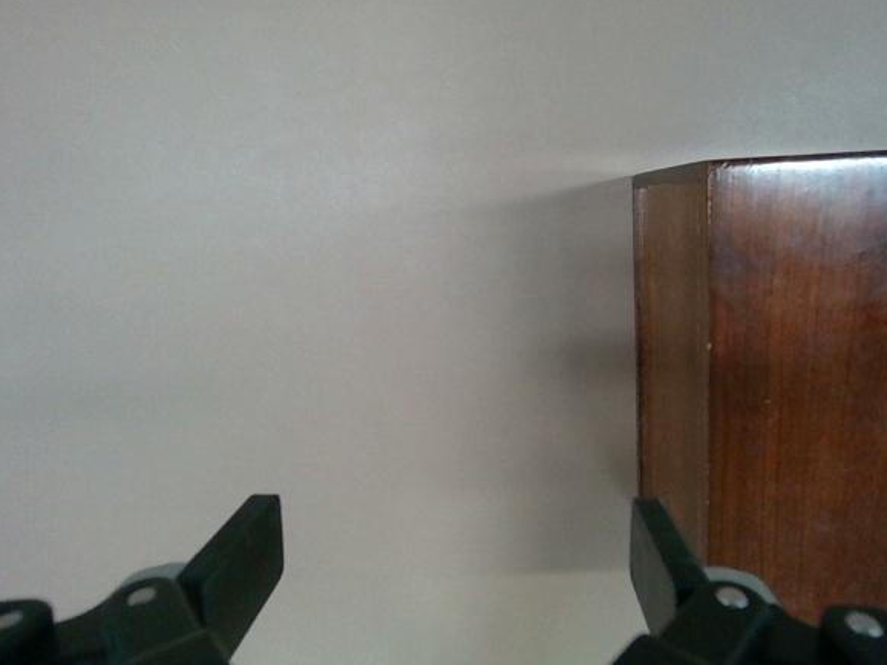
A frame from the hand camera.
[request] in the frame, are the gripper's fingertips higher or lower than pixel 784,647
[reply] higher
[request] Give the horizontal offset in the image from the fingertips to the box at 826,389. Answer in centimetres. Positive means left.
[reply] -22.1
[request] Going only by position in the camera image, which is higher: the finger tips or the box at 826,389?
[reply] the box at 826,389
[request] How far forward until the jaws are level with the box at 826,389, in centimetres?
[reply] 21.0
